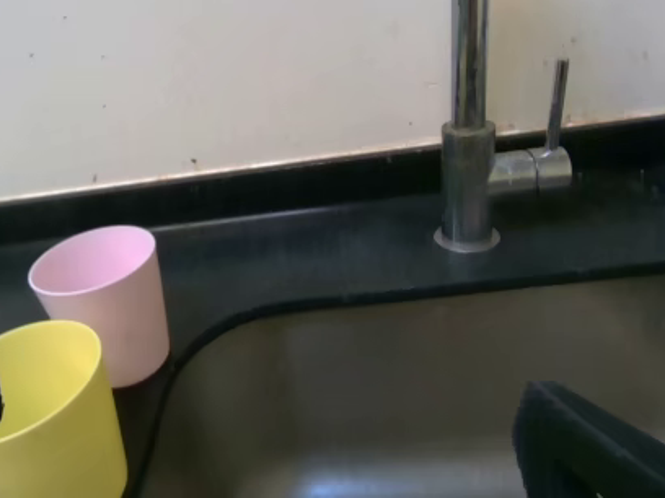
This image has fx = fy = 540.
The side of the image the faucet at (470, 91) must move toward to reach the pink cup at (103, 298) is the left.
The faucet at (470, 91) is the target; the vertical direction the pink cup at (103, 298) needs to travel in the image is up.
